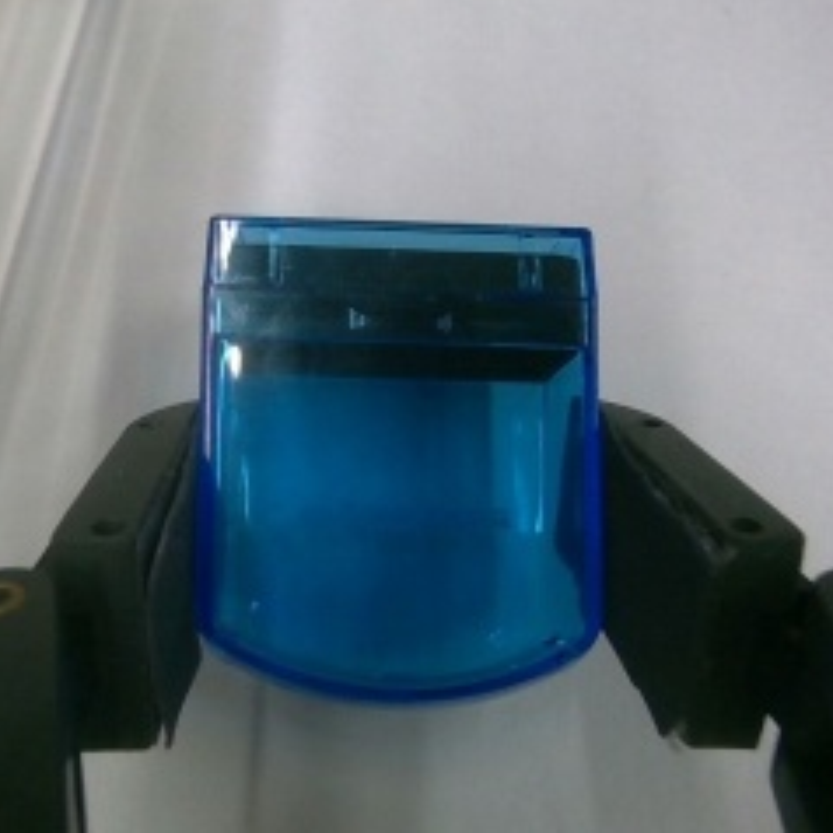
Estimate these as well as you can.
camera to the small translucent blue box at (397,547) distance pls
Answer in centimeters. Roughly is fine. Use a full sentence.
From where the picture was taken, the small translucent blue box at (397,547) is about 8 centimeters away.
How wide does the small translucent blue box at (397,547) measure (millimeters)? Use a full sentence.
The breadth of the small translucent blue box at (397,547) is about 43 millimeters.
